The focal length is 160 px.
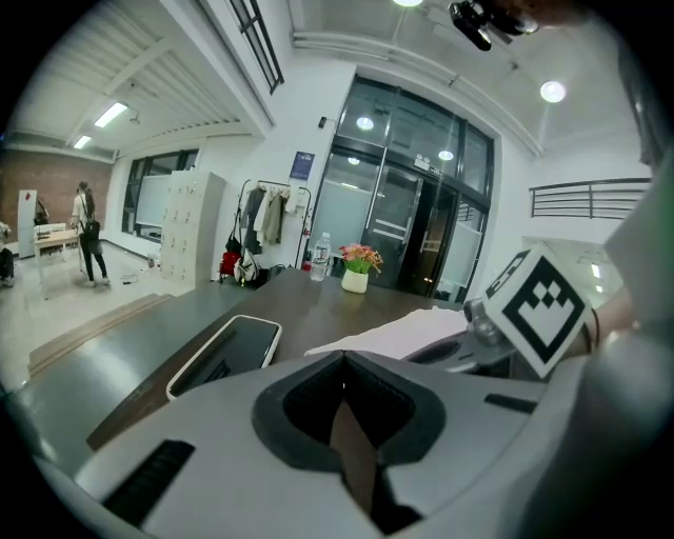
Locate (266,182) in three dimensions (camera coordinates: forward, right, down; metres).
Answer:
(1.984, -1.040, -1.266)

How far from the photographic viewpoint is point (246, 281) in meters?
2.149

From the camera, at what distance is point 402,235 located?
8.818 feet

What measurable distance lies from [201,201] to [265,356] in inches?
106.87

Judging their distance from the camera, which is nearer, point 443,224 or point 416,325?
point 416,325

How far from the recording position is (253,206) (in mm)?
1839

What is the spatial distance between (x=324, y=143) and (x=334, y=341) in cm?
277.2

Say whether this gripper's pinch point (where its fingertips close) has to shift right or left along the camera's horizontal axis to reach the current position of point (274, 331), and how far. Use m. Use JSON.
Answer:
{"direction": "left", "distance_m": 0.106}

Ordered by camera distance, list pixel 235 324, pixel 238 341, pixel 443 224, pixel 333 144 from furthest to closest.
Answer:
pixel 443 224, pixel 333 144, pixel 235 324, pixel 238 341

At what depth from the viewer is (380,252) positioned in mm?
2750

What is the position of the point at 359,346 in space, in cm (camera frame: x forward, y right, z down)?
(26.9, 3.5, 13.6)

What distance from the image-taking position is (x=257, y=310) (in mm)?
315

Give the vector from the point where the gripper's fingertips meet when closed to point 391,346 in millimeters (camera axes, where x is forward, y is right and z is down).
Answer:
(183, 94, 98)

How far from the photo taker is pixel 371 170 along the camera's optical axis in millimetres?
2494

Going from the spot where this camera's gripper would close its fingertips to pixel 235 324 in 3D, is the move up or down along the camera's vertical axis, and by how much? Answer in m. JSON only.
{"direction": "down", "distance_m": 0.026}

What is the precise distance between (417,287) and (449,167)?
2615mm

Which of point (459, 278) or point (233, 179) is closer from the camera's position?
point (233, 179)

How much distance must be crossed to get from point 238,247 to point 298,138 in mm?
1932

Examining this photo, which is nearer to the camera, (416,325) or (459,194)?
(416,325)

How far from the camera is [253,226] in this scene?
193.4cm

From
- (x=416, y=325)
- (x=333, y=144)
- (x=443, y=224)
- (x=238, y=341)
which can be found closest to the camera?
(x=238, y=341)

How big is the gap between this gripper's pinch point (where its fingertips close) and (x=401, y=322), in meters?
0.362

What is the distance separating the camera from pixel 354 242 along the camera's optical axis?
2735 millimetres

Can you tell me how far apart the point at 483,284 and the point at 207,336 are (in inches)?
157.76

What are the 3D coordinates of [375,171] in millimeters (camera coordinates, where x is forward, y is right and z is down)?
(2494, 620, -1763)

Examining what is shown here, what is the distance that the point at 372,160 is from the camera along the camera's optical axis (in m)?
2.420

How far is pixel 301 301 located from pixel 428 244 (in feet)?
11.184
